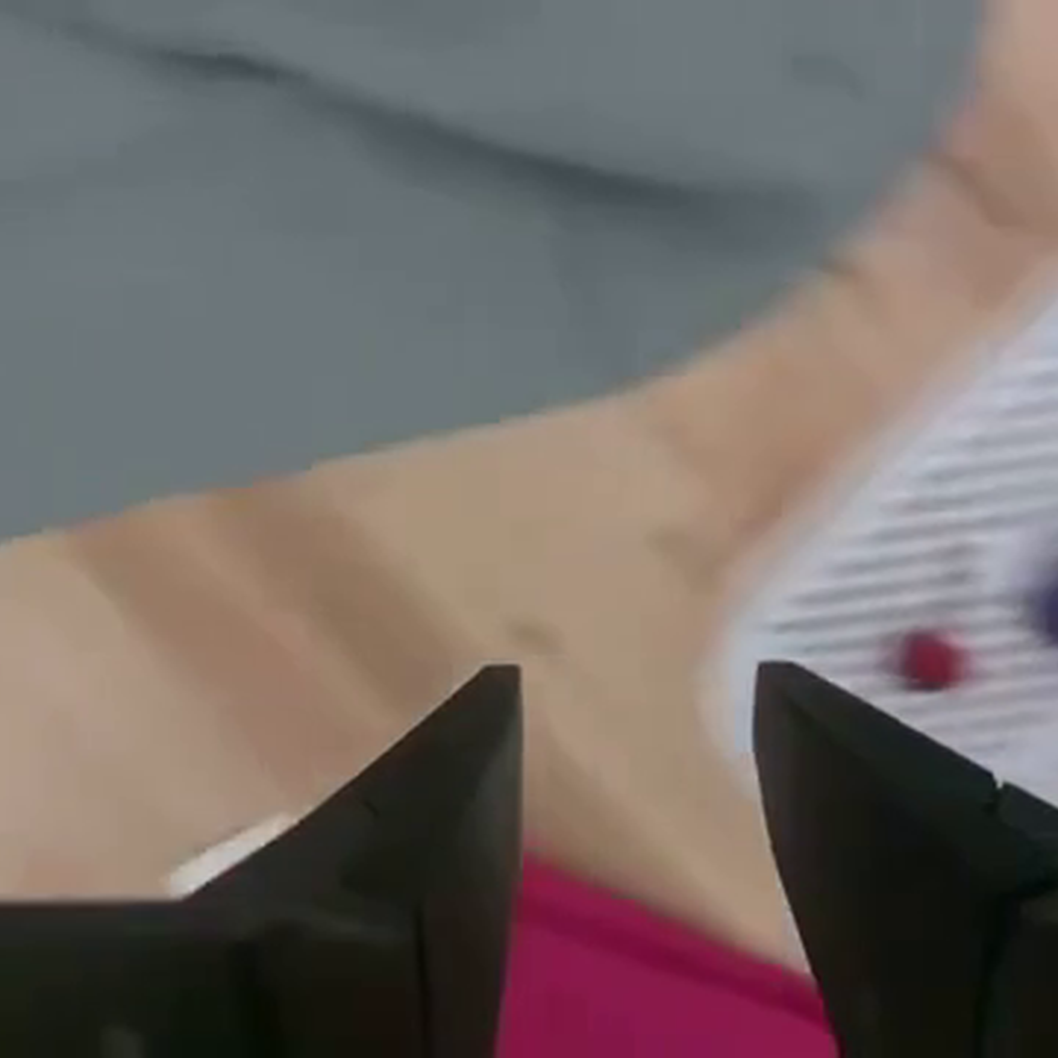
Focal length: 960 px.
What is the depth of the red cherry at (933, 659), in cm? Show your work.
True size ≈ 2.3 cm
Endpoints: (894, 659), (968, 659)
Size in pixels = 968 − 894 = 74 px
Distance from the camera = focal length × true size ÷ size in pixels = 960 × 2.3 ÷ 74 = 29.8 cm
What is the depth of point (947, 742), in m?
0.33
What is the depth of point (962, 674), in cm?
31.7
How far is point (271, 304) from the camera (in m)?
0.30
